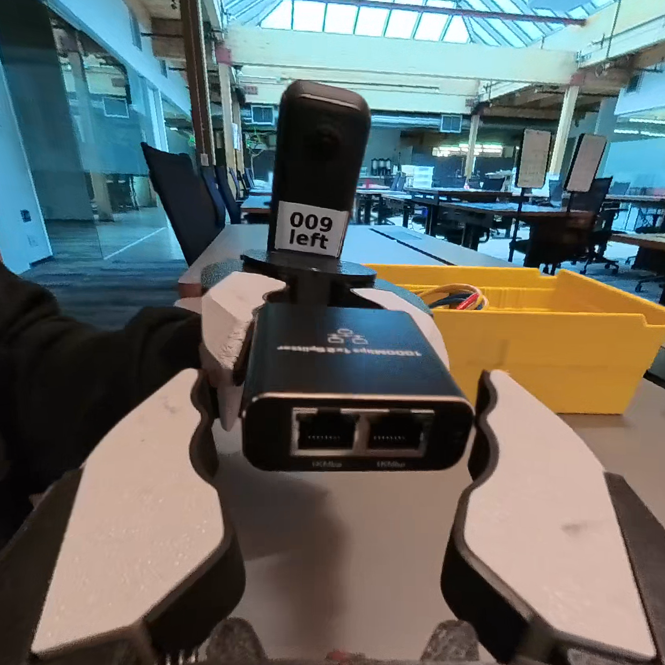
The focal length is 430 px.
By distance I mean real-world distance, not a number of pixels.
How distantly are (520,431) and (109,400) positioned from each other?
0.278 metres

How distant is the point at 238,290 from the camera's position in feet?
0.586

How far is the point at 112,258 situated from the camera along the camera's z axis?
17.062 feet

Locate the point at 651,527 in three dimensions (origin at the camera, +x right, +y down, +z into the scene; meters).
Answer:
(0.056, 0.035, 0.070)

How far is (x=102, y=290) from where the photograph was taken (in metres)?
3.867

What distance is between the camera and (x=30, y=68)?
4899mm

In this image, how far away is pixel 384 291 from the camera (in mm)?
220

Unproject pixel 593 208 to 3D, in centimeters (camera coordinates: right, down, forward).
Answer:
(202.2, -90.8, 347.2)

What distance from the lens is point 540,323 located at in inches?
14.16

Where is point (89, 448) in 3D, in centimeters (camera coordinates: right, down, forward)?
(-16.4, 8.1, 28.9)

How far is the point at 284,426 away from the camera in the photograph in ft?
0.306

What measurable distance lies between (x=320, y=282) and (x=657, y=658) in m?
0.192

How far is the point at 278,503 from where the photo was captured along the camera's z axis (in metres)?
0.275

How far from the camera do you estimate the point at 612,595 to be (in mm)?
58
